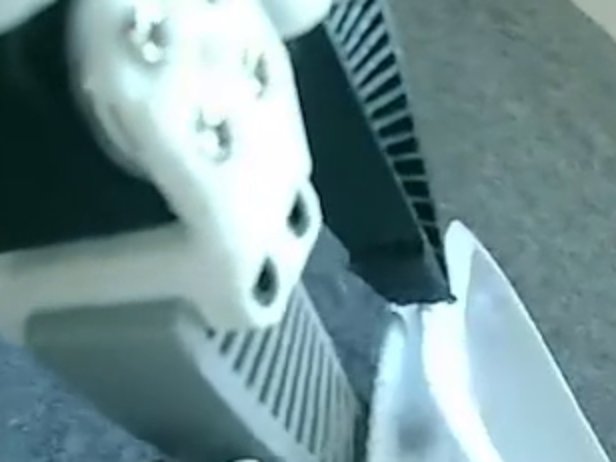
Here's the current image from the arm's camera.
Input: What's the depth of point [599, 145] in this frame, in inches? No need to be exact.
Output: 19 in.
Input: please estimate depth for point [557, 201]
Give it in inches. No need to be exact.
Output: 17 in.
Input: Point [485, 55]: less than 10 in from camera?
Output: No.
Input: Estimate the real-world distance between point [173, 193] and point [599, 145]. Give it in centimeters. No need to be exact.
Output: 43 cm.
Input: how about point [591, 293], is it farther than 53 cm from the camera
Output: No.
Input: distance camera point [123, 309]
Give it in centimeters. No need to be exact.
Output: 10 cm.
